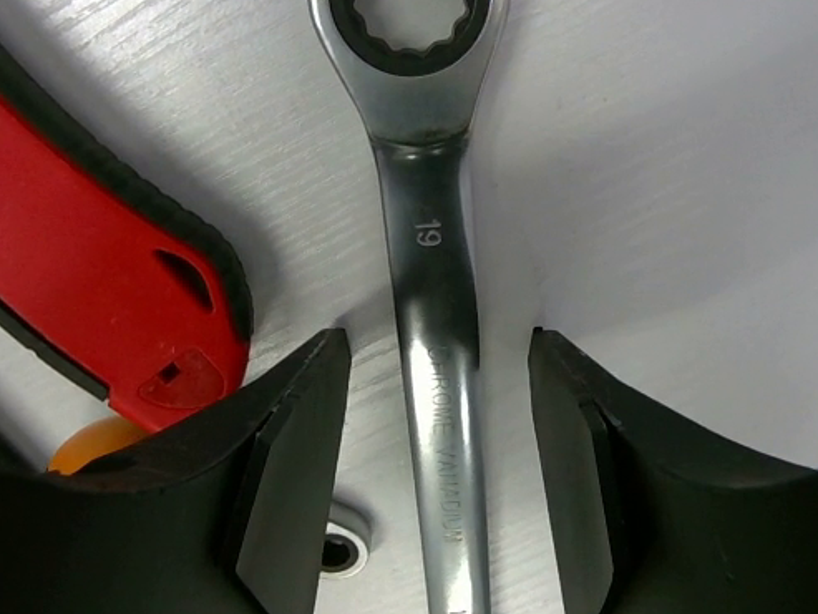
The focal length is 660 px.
Prompt: Is the red handle closer to the left or right edge of the photo?
Response: Left

Prompt: Measuring x from the photo's centre, increasing to the left, is the red handle's horizontal error positive or negative?
Response: Positive

